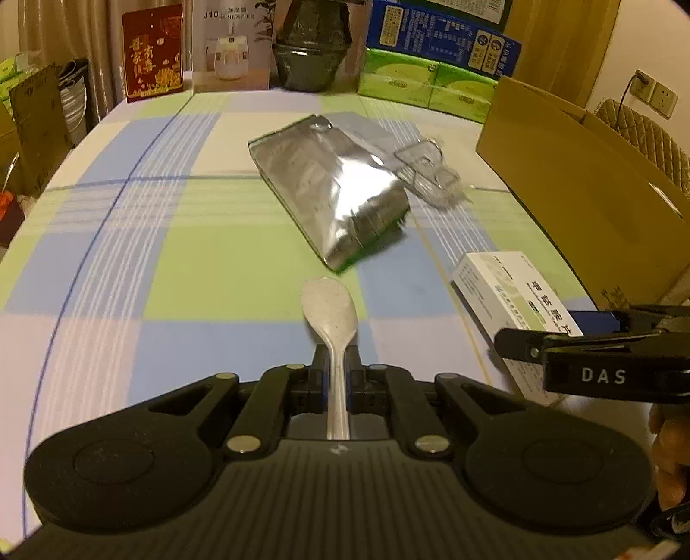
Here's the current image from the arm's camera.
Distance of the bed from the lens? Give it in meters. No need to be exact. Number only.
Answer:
bed not visible
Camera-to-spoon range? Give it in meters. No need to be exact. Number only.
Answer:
0.17
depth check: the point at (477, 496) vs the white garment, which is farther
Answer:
not found
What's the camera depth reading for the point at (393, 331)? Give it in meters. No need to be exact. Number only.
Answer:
0.20
